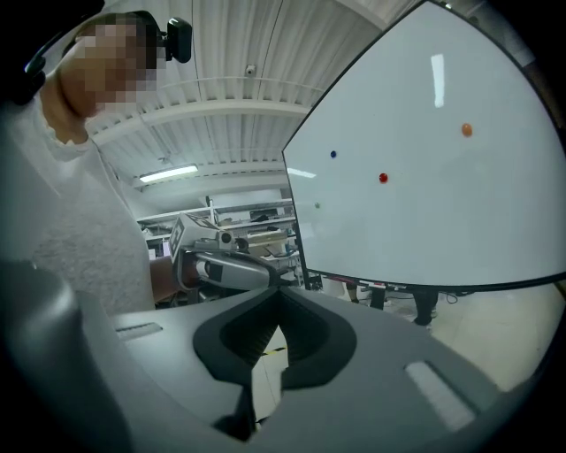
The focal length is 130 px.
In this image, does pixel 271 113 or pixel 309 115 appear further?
pixel 271 113

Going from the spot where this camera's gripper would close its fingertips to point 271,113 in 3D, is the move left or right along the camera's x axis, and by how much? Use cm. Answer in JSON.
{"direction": "left", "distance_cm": 15.9}

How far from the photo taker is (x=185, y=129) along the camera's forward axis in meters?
1.54

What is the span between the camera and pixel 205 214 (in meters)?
2.58

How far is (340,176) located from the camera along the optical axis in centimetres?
54.7

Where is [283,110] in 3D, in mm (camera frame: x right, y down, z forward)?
(8, -1614, 1542)

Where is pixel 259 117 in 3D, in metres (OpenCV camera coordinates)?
(-0.367, -1.695, 1.757)

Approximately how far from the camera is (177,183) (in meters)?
2.64

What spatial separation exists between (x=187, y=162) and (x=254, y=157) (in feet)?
4.72

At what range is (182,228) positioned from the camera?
0.17 m

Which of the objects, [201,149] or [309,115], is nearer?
[309,115]

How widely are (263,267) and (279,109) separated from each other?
2.16 m

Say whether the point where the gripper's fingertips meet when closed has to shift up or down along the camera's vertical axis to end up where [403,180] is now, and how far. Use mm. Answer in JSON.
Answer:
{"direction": "up", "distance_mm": 192}

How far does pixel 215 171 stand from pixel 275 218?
174.7 cm

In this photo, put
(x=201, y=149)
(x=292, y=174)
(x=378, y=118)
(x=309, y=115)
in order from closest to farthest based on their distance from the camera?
(x=378, y=118)
(x=309, y=115)
(x=292, y=174)
(x=201, y=149)

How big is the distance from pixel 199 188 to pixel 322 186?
317.1 centimetres

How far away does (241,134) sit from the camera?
6.705 ft

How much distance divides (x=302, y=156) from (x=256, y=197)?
313.5cm

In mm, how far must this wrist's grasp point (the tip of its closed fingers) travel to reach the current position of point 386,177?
494

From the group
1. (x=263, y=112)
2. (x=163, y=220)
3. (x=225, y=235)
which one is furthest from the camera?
(x=163, y=220)

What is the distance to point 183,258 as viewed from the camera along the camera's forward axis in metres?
0.16

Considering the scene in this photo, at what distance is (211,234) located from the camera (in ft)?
0.69

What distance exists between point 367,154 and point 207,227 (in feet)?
1.83

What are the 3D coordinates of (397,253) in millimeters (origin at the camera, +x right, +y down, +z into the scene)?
(388, 98, 365)

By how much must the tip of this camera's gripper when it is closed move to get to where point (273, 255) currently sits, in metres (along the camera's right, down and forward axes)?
(-0.170, 0.539, 2.425)

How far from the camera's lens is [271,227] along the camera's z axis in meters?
2.78

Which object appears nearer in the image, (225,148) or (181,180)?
(225,148)
